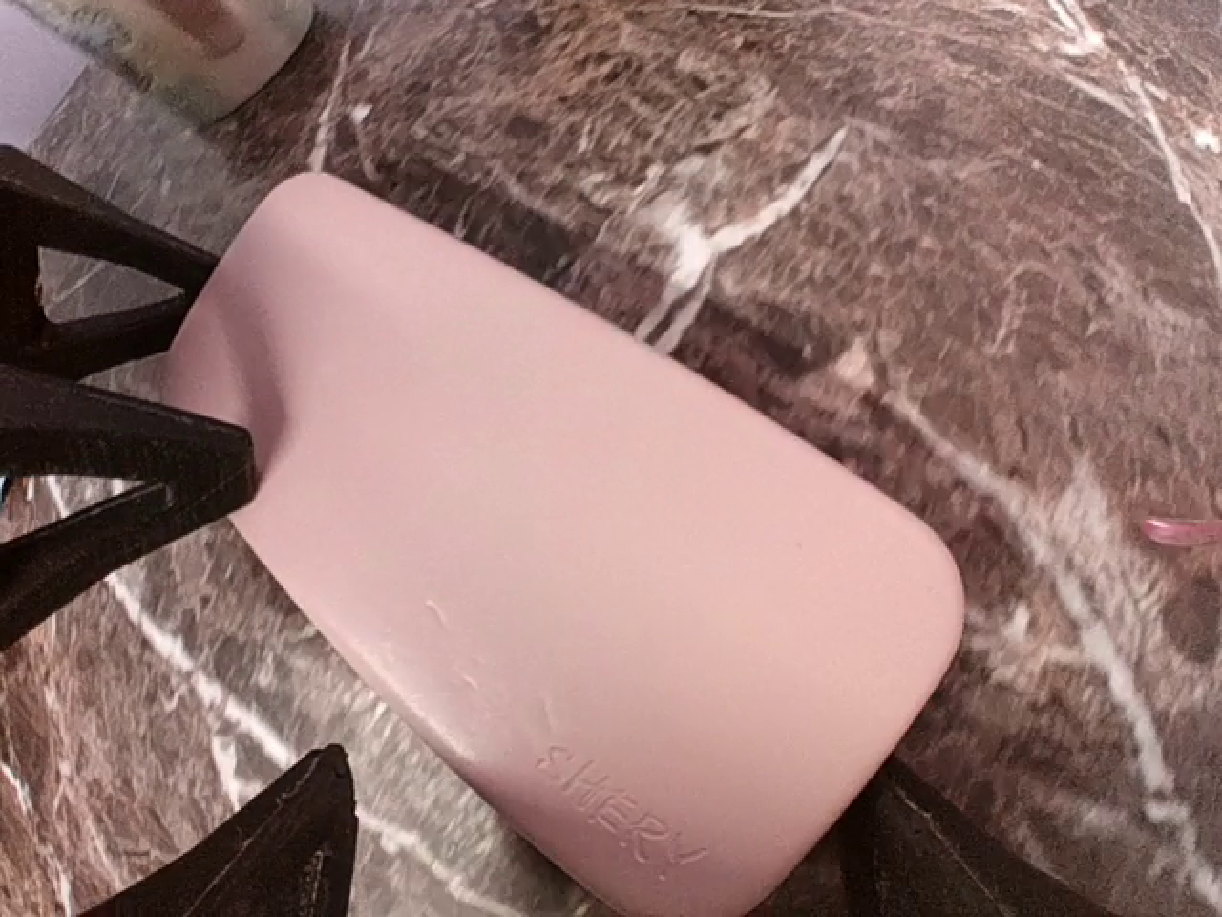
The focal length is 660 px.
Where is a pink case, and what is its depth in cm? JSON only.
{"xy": [669, 631], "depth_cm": 8.3}
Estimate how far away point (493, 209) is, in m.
0.15
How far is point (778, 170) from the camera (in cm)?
12.9
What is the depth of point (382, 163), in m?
0.17
